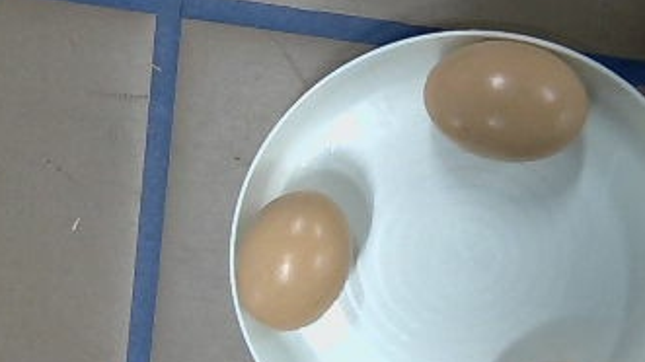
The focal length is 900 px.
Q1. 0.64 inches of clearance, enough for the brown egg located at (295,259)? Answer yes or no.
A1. no

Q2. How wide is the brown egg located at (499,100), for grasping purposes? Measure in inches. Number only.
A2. 2.2

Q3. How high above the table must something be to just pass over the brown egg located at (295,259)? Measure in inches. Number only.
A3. 1.7

